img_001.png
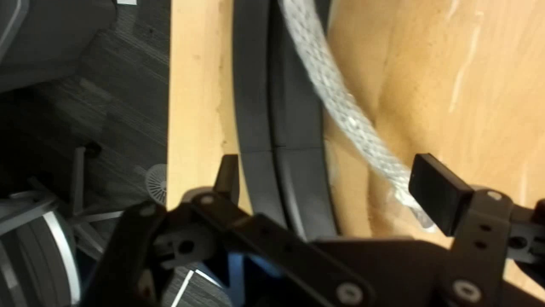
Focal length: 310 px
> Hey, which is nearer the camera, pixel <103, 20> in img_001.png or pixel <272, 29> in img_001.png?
Pixel <272, 29> in img_001.png.
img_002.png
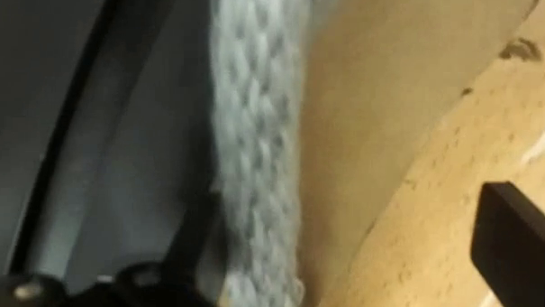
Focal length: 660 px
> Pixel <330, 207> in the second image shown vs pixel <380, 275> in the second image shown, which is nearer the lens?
Pixel <330, 207> in the second image shown.
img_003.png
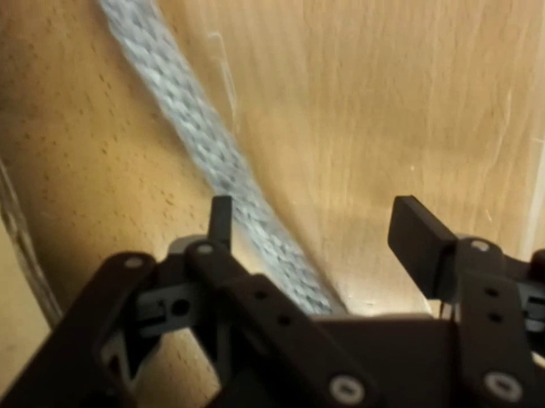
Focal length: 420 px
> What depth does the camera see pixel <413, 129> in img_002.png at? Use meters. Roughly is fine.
Approximately 0.17m.
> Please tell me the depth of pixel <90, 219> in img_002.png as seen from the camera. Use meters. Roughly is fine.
Approximately 0.15m.
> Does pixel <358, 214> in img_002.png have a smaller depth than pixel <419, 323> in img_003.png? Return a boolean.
False
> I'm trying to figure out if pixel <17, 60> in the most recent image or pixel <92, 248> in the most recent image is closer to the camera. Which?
Pixel <17, 60> in the most recent image.
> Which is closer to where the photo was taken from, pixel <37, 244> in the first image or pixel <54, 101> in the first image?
Pixel <37, 244> in the first image.
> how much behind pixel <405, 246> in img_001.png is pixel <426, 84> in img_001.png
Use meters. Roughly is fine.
Approximately 0.17m.
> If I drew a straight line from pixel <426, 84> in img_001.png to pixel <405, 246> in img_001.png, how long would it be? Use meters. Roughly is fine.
Approximately 0.21m.
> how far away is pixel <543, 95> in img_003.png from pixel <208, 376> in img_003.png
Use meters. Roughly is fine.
Approximately 0.19m.
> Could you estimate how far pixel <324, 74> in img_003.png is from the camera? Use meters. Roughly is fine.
Approximately 0.16m.
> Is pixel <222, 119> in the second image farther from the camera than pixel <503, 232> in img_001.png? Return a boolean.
True
